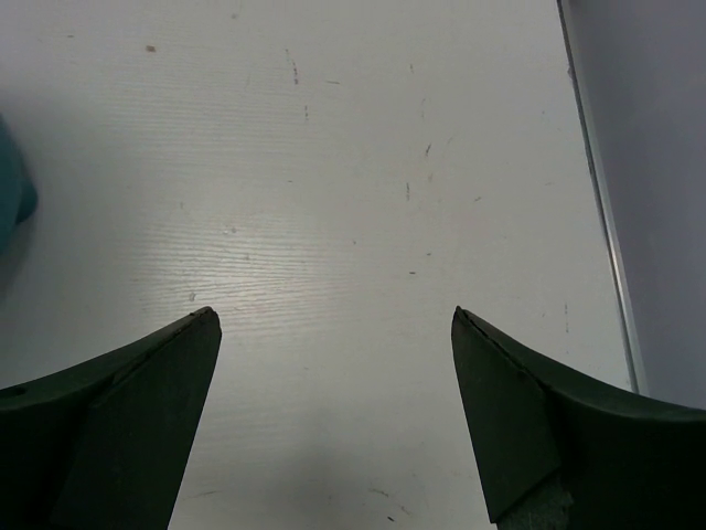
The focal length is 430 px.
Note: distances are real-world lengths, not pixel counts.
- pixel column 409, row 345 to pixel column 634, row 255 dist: 25.0 centimeters
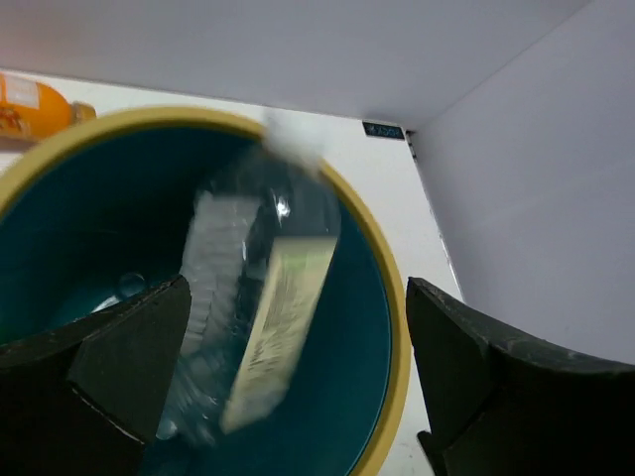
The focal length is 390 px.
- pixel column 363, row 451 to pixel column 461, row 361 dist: 16.6 centimeters
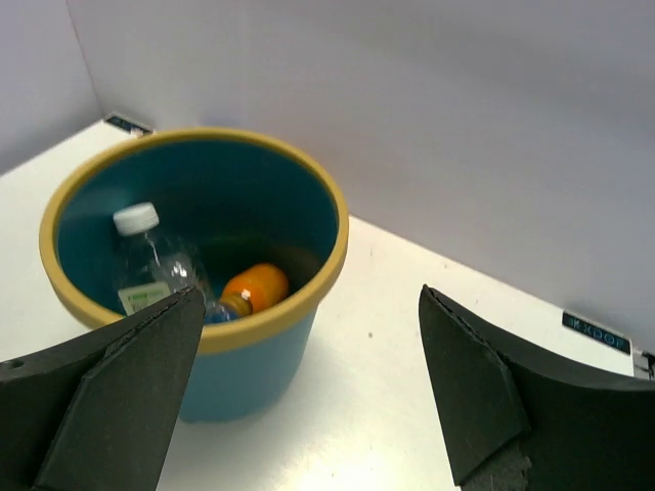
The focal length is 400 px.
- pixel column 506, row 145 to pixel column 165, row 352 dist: 55.5 centimeters
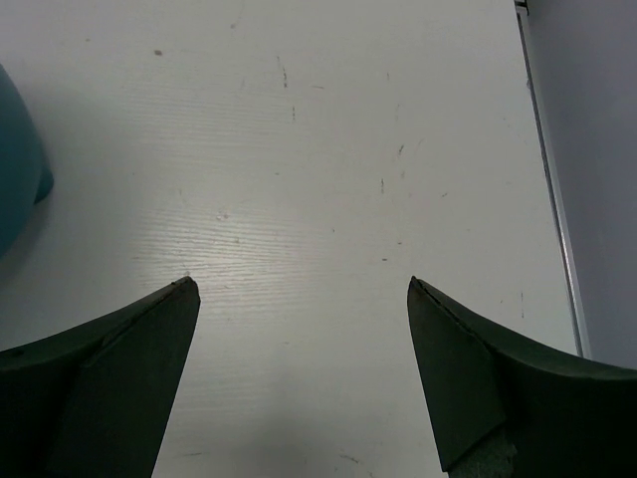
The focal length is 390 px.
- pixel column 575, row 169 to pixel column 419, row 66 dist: 20.7 centimeters
